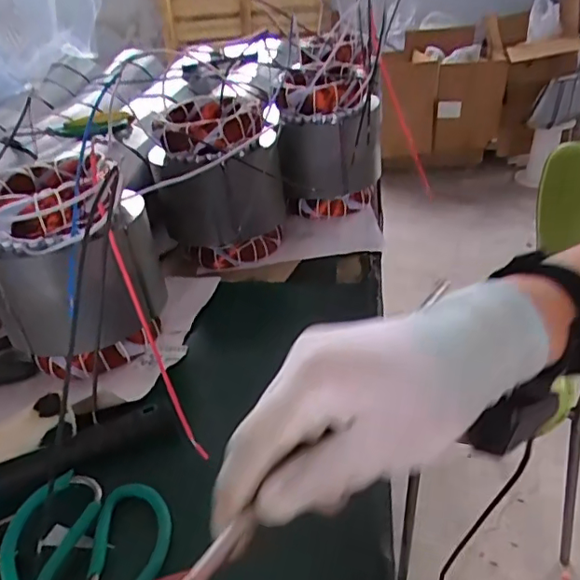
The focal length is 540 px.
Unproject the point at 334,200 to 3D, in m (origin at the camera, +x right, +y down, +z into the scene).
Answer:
(0.065, -0.133, 0.807)

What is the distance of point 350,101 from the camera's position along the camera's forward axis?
0.766 m

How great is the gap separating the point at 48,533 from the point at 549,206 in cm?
96.6

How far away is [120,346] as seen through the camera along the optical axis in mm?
528

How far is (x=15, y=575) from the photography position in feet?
1.125

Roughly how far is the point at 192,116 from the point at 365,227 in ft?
0.937

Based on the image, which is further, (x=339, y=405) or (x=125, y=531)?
(x=125, y=531)

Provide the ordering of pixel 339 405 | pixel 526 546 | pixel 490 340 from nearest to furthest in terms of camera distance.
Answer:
pixel 339 405, pixel 490 340, pixel 526 546

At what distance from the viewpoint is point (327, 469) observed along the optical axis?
0.225 m

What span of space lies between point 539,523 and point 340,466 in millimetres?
1164

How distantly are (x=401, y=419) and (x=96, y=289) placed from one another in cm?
35.1

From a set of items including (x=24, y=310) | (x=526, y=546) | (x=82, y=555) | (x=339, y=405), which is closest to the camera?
(x=339, y=405)

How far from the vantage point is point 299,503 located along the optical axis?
0.222 metres

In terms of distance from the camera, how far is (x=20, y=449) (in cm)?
40.4

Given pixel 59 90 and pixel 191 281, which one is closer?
pixel 191 281

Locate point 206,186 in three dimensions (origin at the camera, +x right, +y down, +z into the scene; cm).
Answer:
(-9.7, -11.9, 63.4)

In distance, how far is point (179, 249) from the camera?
710 mm

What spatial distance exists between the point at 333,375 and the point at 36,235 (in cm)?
33.3

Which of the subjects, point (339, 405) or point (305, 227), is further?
point (305, 227)

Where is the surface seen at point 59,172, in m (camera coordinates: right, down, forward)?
(-0.228, -0.117, 0.539)

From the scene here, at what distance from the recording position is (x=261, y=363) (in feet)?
2.011

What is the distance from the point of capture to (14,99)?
42.68 inches

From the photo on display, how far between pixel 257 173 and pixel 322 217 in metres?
0.218
